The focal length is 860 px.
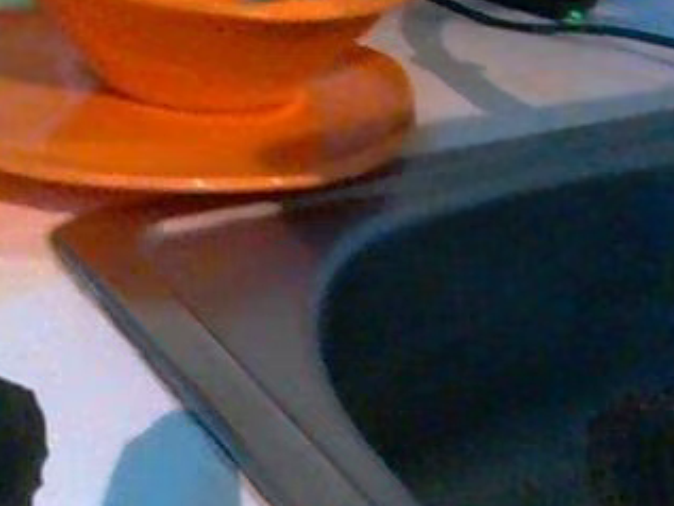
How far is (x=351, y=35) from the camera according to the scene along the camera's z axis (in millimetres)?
332

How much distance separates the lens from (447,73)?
1.554 feet

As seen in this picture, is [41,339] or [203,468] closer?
[203,468]

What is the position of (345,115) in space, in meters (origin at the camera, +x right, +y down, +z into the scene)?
(0.003, -0.056, 0.360)

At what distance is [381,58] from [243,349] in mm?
200

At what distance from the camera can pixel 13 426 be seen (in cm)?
8.6

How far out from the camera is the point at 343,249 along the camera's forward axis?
0.970 feet

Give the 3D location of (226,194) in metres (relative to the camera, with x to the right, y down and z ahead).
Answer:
(-0.040, -0.020, 0.304)

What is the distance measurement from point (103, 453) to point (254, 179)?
4.27 inches

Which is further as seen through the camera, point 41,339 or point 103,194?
point 103,194

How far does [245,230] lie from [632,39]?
14.99 inches

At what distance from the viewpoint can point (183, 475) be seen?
186mm

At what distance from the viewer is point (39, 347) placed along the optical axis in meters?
0.218

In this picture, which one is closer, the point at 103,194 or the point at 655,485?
the point at 655,485

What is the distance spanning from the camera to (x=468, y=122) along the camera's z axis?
415 mm

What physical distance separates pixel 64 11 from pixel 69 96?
48 millimetres

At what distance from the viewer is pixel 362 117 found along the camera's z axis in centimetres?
35.7

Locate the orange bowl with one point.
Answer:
[203, 11]
